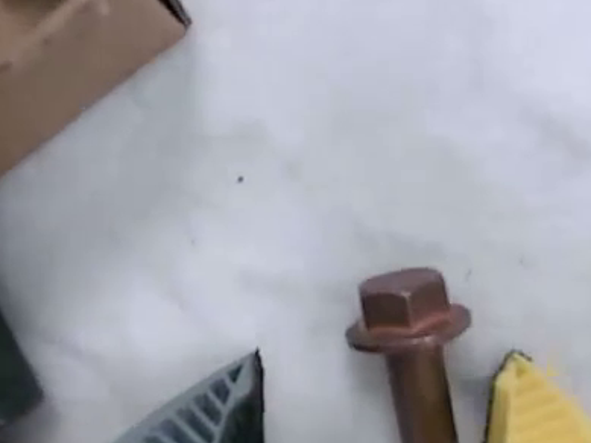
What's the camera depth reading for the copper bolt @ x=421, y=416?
4.6 inches.

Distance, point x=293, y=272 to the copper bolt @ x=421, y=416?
It's about 1.4 inches.

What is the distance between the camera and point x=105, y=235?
Its depth is about 5.0 inches.

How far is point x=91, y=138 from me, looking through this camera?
5.0 inches.

